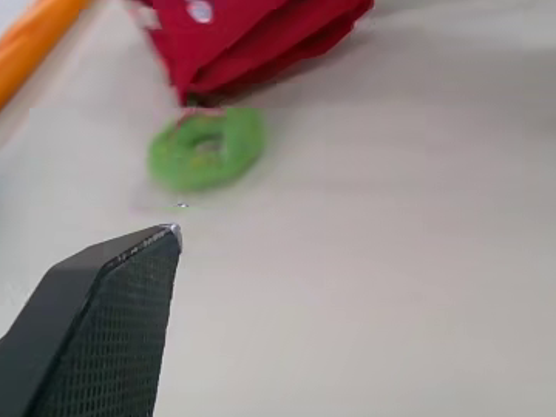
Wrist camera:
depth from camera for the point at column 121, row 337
It's roughly 79 millimetres from the lens.
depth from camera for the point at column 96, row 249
It's roughly 90 millimetres from the lens.
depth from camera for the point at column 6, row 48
It's roughly 575 millimetres from the lens.
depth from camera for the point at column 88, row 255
It's roughly 87 millimetres from the lens.
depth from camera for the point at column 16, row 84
It's roughly 564 millimetres from the lens.
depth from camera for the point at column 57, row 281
It's roughly 76 millimetres from the lens.
